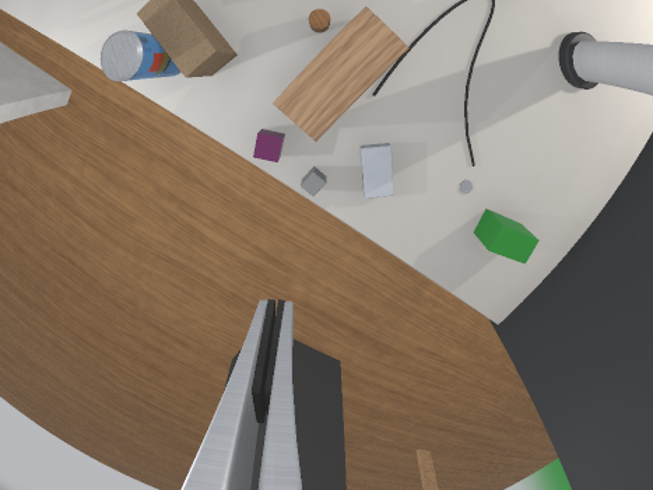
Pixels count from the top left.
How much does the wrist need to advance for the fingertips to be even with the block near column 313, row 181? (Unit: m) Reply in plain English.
Along the tool axis, the block near column 313, row 181 sits beyond the tool tip by 0.319 m.
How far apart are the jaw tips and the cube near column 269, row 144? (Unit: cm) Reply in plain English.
From the end effector fingertips to the cube near column 269, row 144 it is 32.3 cm.
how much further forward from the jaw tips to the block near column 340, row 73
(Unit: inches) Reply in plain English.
Only counting the approach direction, the block near column 340, row 73 is forward of the fingertip plane by 10.9 in.
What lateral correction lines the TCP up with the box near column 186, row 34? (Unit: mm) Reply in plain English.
Taken left-right from the claw, the box near column 186, row 34 is located 122 mm to the left.
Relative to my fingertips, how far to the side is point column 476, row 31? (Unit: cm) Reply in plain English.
The off-center distance of point column 476, row 31 from the gripper centerline is 22.3 cm to the right.
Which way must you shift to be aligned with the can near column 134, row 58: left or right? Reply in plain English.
Horizontally, the can near column 134, row 58 is offset from the gripper to the left.
